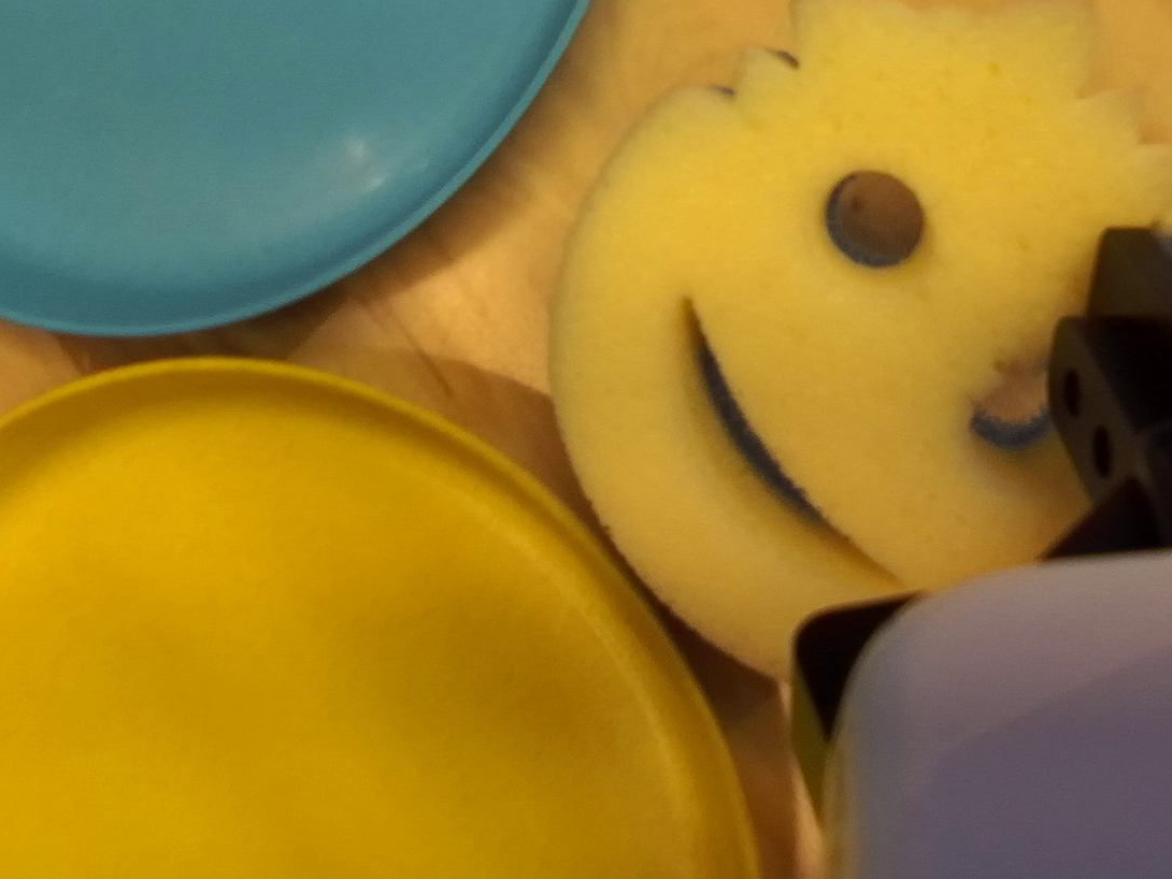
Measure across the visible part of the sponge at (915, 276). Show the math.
True size: about 9.6 cm
Opposite edges: (602, 523), (1135, 104)
Apparent size = sqrt((1135 - 602)^2 + (523 - 104)^2) = 678 px
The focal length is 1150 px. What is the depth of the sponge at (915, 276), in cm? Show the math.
Distance from the camera = focal length * true size / apparent size = 1150 * 9.6 / 678 = 16.3 cm
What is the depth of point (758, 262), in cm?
16.3
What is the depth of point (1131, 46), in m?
0.235
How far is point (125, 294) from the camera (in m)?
0.274
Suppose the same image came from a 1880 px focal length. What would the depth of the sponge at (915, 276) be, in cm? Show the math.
Distance from the camera = focal length * true size / apparent size = 1880 * 9.6 / 678 = 26.6 cm
